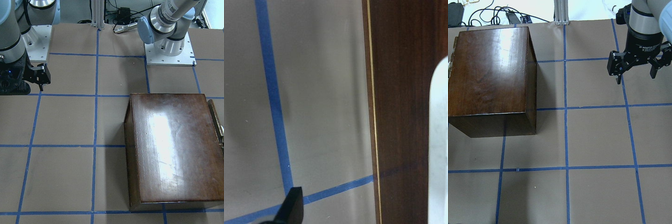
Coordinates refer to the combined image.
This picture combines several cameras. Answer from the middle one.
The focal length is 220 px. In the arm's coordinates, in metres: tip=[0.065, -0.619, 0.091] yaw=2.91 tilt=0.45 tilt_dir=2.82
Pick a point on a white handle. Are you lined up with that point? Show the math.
White handle: at (442, 140)
Going straight down, the gripper lands at: (325, 152)
Error right in the picture ≈ 0.023 m
Error up in the picture ≈ 0.047 m
Picture right, in the arm's axes = (cos(yaw), sin(yaw)) = (cos(2.91), sin(2.91)) = (-0.973, 0.230)
Picture up, in the arm's axes = (-sin(yaw), cos(yaw)) = (-0.230, -0.973)
Move = error right × picture right + error up × picture up = 0.023 × (-0.973, 0.230) + 0.047 × (-0.230, -0.973) = (-0.033, -0.040) m
Target = tip + move = (0.065, -0.619) + (-0.033, -0.040) = (0.032, -0.659) m
Distance to move = √((-0.033)² + (-0.040)²) = 0.052 m
Lined up (within 0.02 m)? 0.052 ≥ 0.02, so no
